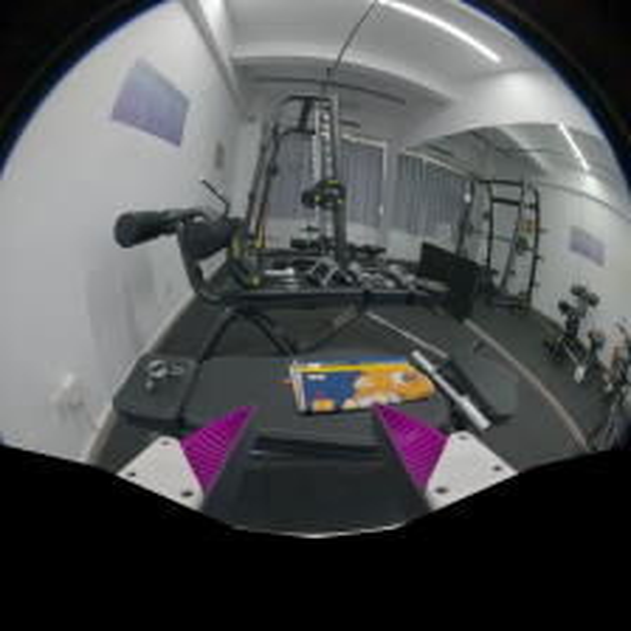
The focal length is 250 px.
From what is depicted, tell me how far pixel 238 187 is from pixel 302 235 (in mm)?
1629

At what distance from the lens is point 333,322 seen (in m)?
1.319

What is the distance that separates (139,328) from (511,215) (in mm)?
5994

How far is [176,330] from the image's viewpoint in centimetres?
175.6

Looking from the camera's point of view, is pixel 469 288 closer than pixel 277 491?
No

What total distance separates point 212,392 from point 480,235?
5927mm

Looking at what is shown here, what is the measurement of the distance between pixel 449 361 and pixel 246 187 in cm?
404.9

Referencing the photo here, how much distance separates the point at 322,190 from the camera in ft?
7.063

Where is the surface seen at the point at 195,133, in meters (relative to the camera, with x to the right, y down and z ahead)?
(-1.076, -1.621, 1.541)

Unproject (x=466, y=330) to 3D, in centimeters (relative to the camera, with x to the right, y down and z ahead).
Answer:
(159.3, 17.3, 226.2)

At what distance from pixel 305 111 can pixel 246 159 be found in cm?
170.8

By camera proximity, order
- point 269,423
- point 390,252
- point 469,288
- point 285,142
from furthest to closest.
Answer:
point 390,252 → point 285,142 → point 469,288 → point 269,423

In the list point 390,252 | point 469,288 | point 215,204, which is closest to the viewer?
point 469,288

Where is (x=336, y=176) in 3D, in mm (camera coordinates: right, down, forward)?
(203, -1349, 2130)

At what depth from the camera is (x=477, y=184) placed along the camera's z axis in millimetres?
3784

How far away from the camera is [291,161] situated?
13.301 feet

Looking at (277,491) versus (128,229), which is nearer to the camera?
(128,229)

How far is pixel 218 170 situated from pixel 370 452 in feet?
10.767

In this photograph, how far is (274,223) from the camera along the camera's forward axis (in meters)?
4.568

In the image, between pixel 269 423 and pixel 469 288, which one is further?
pixel 469 288

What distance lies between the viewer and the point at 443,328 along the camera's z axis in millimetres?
2281

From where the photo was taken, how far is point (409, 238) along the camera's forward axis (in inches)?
197.63

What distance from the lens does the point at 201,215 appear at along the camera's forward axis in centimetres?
95.0
